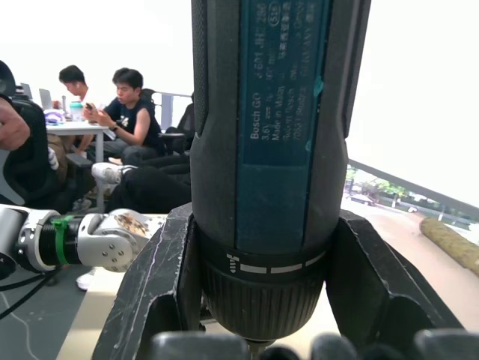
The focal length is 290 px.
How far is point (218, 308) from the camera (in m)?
0.082
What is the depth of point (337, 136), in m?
0.063
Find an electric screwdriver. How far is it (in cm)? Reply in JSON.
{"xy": [275, 86], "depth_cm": 5.7}
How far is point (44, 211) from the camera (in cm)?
32.1
